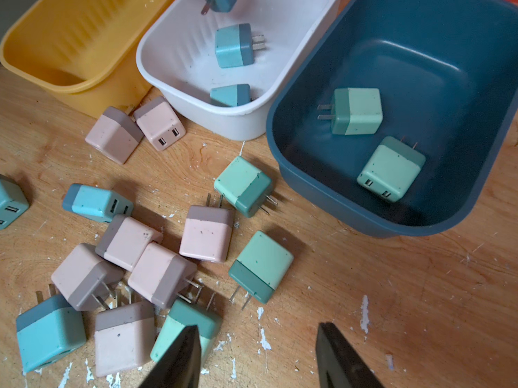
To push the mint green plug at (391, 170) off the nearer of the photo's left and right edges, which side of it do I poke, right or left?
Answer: left
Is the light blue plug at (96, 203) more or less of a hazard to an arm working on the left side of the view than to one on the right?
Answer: more
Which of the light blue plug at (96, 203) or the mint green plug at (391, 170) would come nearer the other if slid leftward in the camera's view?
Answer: the mint green plug
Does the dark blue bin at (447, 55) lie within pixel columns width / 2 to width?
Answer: yes
